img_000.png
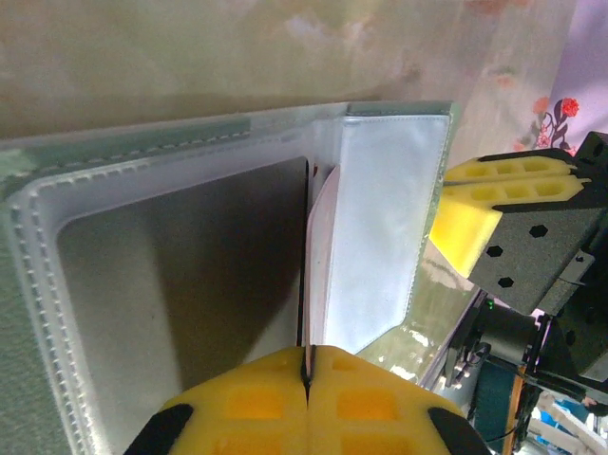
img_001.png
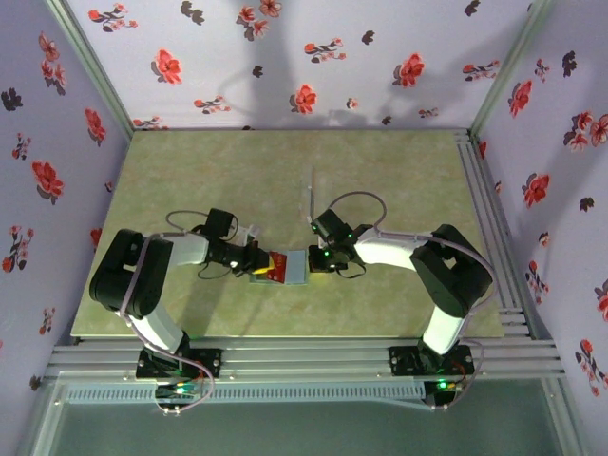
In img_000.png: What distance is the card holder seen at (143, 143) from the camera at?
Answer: ~0.063 metres
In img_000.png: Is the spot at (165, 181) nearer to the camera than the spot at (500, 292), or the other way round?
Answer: The spot at (165, 181)
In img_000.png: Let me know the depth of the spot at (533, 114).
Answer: ~0.441 metres
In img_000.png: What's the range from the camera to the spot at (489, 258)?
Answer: ~0.154 metres
